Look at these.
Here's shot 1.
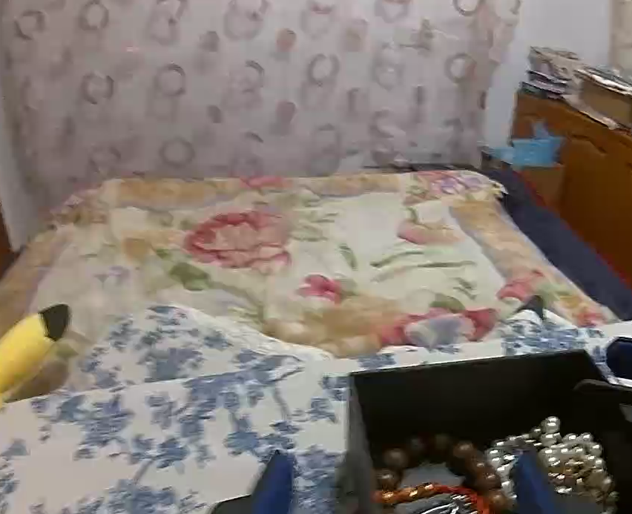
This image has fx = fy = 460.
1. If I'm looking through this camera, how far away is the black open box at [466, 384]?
0.20 meters.
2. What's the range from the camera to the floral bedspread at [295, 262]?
0.97 meters.
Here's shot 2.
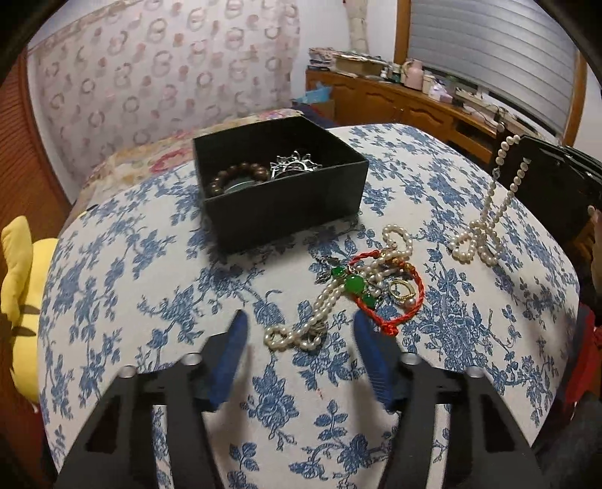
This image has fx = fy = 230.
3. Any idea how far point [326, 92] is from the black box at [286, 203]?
1.96 meters.
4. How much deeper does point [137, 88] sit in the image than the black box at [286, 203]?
0.94 meters.
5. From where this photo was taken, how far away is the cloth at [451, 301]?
0.15 meters.
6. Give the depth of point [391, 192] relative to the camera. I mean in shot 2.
0.24 meters.
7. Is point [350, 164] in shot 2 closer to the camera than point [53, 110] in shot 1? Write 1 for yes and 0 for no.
1
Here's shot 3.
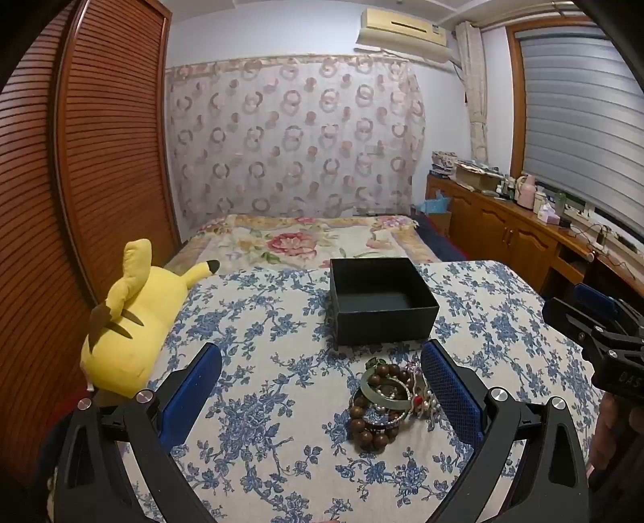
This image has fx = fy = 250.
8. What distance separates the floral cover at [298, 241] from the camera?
1.29 meters.
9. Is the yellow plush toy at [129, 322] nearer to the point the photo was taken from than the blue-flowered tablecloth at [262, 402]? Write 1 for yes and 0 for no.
0
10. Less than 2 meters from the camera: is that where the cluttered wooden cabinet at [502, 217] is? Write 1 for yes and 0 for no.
1
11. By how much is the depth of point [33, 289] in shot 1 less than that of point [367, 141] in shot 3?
1.13 meters.
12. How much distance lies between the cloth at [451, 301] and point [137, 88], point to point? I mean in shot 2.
2.17 meters.
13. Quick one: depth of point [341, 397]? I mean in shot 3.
0.24 meters.
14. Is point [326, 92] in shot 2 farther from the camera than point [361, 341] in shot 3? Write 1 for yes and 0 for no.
1
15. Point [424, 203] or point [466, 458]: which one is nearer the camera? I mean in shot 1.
Point [466, 458].
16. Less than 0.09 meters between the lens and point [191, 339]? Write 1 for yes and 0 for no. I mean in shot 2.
0
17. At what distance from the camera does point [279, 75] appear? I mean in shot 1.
1.87 meters.
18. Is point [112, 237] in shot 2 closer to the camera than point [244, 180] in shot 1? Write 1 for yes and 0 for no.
1
